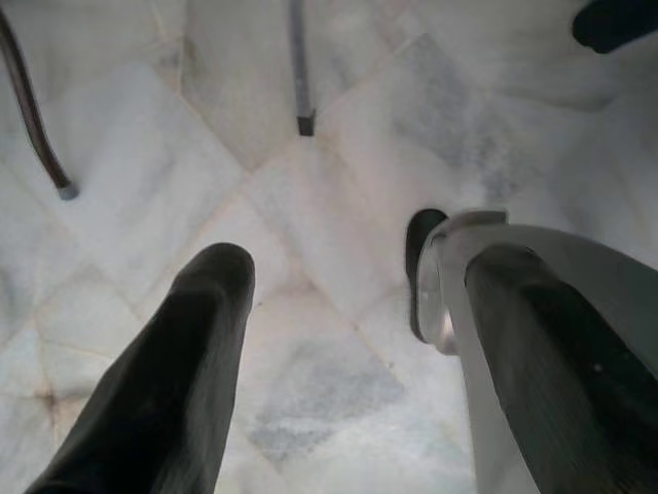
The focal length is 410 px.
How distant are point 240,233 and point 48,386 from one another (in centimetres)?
40.9

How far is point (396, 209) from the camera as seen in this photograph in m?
0.59

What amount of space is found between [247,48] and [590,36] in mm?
466

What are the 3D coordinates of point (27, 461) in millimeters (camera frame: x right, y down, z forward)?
(-500, 352, 673)

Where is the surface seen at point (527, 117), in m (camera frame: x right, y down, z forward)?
(0.271, -0.178, 0.566)

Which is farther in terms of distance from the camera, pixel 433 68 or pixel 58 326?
pixel 58 326

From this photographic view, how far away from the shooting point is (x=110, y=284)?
25.21 inches

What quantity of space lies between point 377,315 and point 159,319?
1.798 feet

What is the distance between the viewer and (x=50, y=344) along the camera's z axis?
66.0cm

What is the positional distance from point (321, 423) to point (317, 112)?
45.8cm

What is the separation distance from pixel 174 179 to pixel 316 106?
0.24m

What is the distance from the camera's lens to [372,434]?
612 mm

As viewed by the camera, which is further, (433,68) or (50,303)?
(50,303)

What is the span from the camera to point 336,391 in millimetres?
614

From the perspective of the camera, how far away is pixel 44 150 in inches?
22.12

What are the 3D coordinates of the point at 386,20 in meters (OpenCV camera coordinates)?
(0.077, -0.318, 0.576)

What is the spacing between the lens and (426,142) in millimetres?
581

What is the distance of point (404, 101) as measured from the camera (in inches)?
22.84

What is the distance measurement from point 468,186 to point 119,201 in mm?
520

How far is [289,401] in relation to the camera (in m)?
0.62
